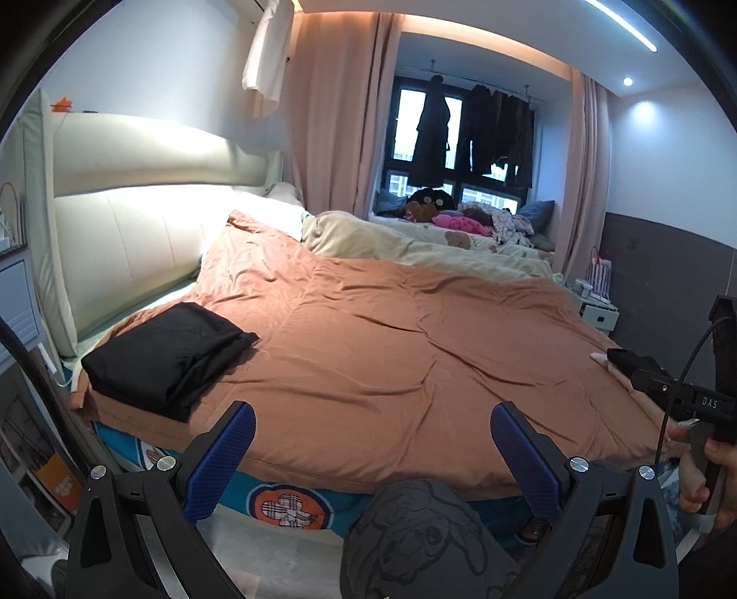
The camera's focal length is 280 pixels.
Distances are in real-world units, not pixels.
Measured point to point, point (187, 259) and point (590, 226) are 2.38 meters apart.
The distance between the camera and point (590, 226) comes out to 1.50 meters.
In the real scene, point (419, 221) and point (225, 290) are separated by 1.67 meters, point to point.
Point (187, 259) is at a depth of 0.83 meters.
Point (225, 290) appears at a camera distance of 0.81 meters.
Along the camera's viewing axis, point (419, 221) is 2.08 meters out.
The estimated depth of point (294, 319) from the camera is 0.71 meters.
